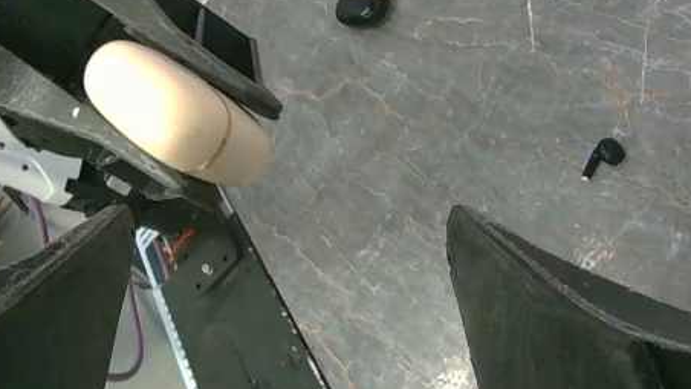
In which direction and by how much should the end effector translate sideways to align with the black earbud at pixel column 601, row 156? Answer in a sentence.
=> Relative to the jaws, the side-to-side position of the black earbud at pixel column 601, row 156 is 20.4 cm right.
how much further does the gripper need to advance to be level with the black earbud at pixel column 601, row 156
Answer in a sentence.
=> The approach-axis offset between the TCP and the black earbud at pixel column 601, row 156 is 16.3 cm.
